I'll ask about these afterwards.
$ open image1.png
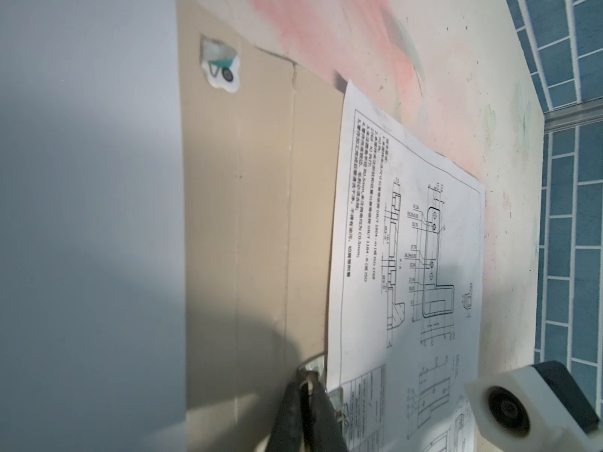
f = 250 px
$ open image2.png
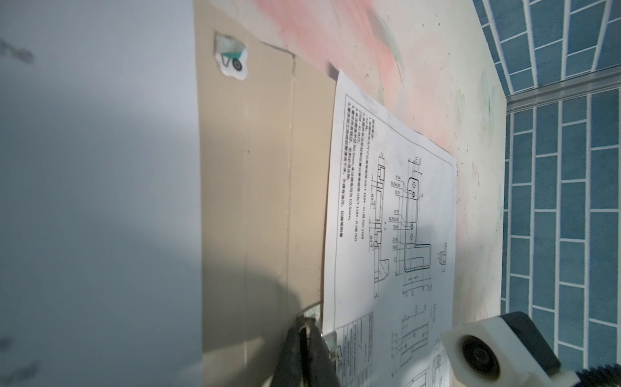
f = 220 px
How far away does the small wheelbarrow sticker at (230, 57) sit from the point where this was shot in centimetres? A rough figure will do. 7 centimetres.
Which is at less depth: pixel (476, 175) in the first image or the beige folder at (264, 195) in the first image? The beige folder at (264, 195) in the first image, by the look of it.
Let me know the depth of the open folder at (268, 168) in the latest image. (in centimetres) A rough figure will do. Roughly 9 centimetres.
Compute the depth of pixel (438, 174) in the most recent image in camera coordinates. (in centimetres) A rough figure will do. Looks like 22 centimetres.
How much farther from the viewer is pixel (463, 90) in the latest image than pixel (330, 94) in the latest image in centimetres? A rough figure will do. It's 17 centimetres farther away.
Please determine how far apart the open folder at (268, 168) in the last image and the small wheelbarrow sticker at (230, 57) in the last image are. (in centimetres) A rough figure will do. Somewhere around 4 centimetres.
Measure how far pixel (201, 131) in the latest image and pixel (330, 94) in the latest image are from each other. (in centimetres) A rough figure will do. About 7 centimetres, straight-line.
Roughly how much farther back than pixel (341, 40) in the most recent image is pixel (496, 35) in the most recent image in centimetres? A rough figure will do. 28 centimetres farther.
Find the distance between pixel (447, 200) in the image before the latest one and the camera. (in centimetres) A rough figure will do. 19 centimetres, roughly.
